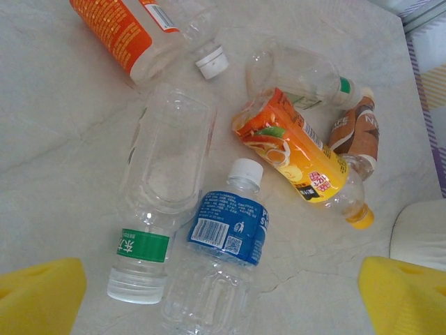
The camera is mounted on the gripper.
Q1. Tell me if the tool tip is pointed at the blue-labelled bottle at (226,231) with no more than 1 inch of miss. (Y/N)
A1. N

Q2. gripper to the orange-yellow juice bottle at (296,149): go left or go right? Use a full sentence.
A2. The orange-yellow juice bottle at (296,149) lies to the gripper's right.

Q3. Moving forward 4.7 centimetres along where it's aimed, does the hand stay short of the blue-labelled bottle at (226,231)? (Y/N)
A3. Y

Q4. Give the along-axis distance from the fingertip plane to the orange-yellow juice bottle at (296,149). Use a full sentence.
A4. The fingertips would draw level with the orange-yellow juice bottle at (296,149) after a forward move of 18.4 centimetres.

